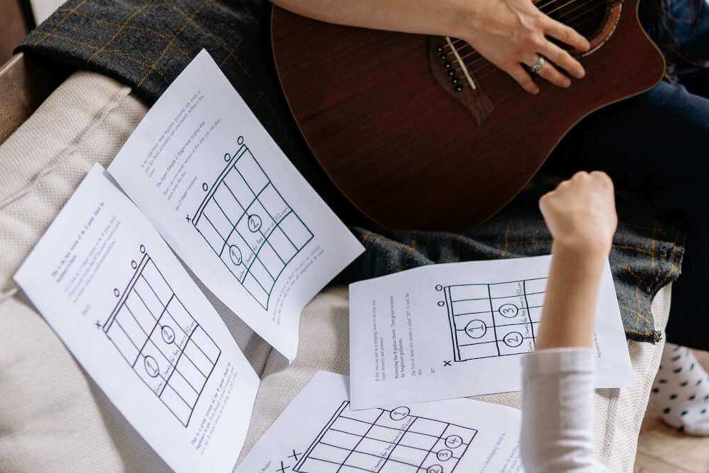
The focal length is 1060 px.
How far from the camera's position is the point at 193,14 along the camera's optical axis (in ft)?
4.49

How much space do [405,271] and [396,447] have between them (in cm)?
30

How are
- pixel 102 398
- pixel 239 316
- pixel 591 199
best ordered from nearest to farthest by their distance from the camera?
pixel 591 199
pixel 102 398
pixel 239 316

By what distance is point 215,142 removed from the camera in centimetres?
129

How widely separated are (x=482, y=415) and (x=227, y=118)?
1.57 feet

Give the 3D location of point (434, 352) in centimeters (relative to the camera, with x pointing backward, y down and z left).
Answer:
(-121, 13, -9)

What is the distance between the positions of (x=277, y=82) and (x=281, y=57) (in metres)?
0.05

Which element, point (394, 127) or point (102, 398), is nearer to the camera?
point (102, 398)

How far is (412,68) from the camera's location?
4.56 feet

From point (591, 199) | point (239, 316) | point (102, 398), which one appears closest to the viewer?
point (591, 199)

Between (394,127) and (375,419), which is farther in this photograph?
(394,127)

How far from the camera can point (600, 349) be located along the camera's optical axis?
1.18m

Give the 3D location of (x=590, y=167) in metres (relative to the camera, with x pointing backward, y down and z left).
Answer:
(-1.47, -0.10, -0.33)

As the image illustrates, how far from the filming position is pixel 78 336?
100 centimetres

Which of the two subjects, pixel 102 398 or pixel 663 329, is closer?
pixel 102 398

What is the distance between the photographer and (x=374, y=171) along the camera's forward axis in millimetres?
1423

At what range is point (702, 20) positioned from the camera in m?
1.58

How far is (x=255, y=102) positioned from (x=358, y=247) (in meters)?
0.22

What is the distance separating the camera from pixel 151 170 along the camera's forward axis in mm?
1190

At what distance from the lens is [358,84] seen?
4.55ft

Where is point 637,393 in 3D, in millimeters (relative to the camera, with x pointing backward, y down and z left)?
(-1163, 176, -318)

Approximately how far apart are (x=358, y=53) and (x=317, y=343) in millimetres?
379

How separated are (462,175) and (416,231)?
4.0 inches
